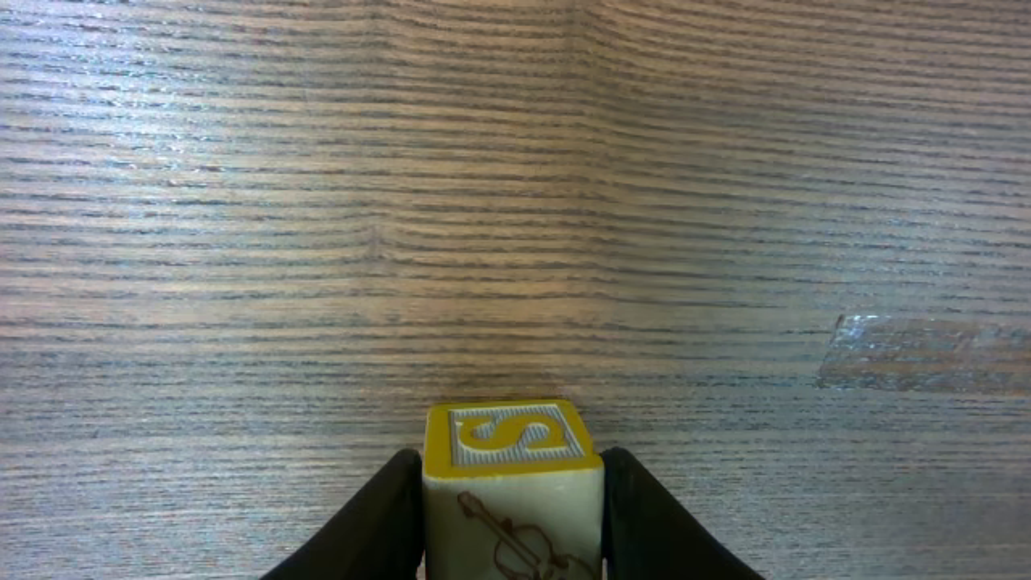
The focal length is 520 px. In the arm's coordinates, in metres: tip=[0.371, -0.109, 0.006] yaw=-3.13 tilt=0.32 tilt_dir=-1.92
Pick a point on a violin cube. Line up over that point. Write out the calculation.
Violin cube: at (513, 469)
Where the gripper would land: (510, 476)
Error right in the picture ≈ -0.001 m
Error up in the picture ≈ 0.008 m
Picture right, in the arm's axes = (cos(yaw), sin(yaw)) = (cos(-3.13), sin(-3.13)) = (-1.000, -0.012)
Picture up, in the arm's axes = (-sin(yaw), cos(yaw)) = (0.012, -1.000)
Move = error right × picture right + error up × picture up = -0.001 × (-1.000, -0.012) + 0.008 × (0.012, -1.000) = (0.001, -0.008) m
Target = tip + move = (0.371, -0.109) + (0.001, -0.008) = (0.372, -0.117) m
Distance to move = √(0.001² + (-0.008)²) = 0.008 m
Lined up to begin with (within 0.02 m)? 0.008 < 0.02, so yes
